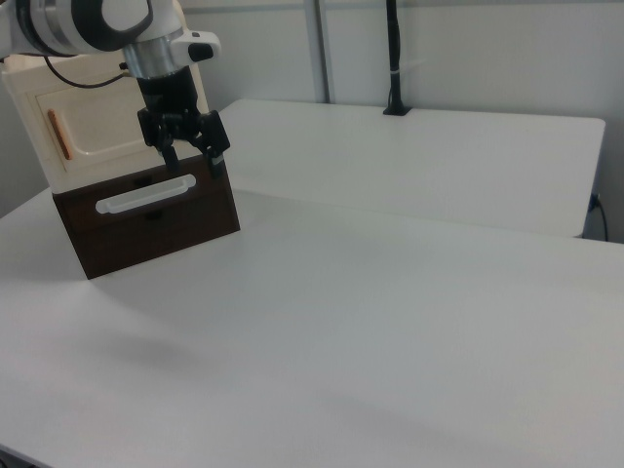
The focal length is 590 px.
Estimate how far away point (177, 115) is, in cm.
85.6
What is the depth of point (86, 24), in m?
0.675
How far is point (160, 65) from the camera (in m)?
0.791
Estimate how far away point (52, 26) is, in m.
0.693
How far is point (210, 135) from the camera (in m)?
0.842
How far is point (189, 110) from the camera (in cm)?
84.3
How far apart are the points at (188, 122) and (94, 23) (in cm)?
20.5
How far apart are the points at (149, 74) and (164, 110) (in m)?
0.055
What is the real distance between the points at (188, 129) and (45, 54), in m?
0.207
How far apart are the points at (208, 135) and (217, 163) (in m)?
0.052
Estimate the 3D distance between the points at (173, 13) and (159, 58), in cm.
6.4
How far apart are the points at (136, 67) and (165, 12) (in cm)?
8.2
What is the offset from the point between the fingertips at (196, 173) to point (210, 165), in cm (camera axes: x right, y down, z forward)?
2.9, -0.7, -4.5
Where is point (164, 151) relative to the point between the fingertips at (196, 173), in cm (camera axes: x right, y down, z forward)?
-5.0, -3.4, 0.0
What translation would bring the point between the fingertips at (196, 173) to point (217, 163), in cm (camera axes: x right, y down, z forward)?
4.1, -1.0, -4.5
